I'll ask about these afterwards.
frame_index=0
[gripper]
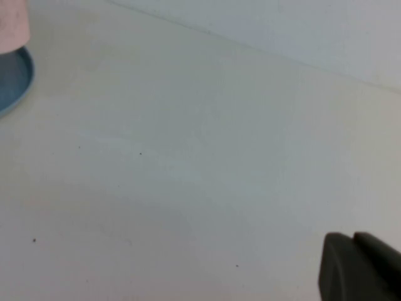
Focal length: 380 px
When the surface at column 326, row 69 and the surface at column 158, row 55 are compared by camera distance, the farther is the surface at column 326, row 69.
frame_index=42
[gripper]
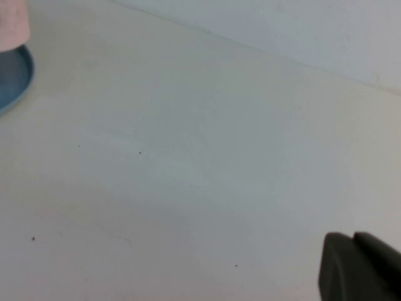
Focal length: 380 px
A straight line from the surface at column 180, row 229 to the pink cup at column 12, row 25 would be 7.7 inches long.
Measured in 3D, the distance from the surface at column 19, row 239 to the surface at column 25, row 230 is 0.3 inches.
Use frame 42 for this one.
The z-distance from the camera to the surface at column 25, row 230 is 10.0 inches.
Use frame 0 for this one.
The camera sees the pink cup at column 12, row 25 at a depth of 11.0 inches.
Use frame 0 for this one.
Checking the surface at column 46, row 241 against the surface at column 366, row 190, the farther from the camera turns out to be the surface at column 366, row 190.
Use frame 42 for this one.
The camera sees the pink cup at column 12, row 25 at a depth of 11.0 inches.
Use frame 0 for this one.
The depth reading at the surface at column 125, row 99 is 15.2 inches.
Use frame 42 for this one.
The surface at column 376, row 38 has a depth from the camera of 22.3 inches.
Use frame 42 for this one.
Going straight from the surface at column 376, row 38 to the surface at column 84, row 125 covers 17.9 inches.
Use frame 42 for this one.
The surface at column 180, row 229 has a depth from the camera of 11.6 inches.
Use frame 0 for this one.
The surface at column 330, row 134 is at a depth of 18.3 inches.
